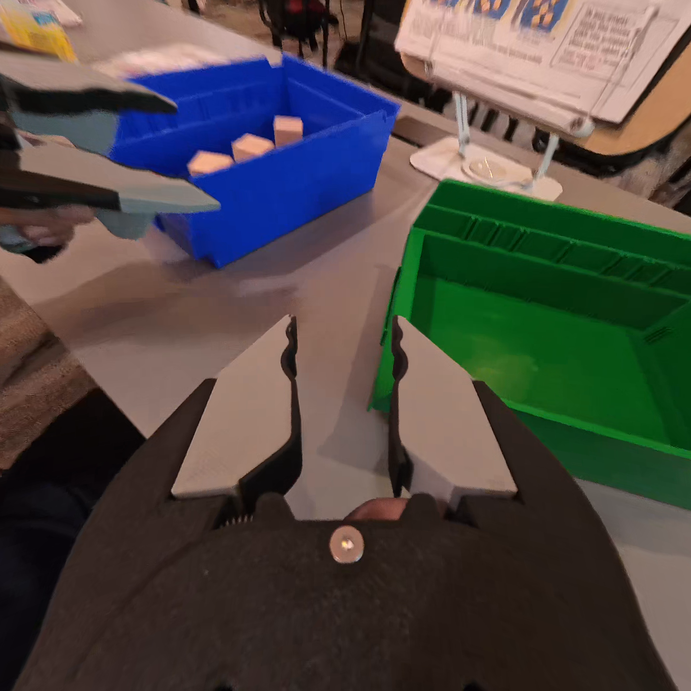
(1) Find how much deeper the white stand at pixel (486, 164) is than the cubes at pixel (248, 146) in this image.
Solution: ~0.121 metres
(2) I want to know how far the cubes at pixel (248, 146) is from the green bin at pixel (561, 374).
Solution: ~0.441 metres
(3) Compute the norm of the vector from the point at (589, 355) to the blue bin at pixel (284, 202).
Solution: ~0.351 metres
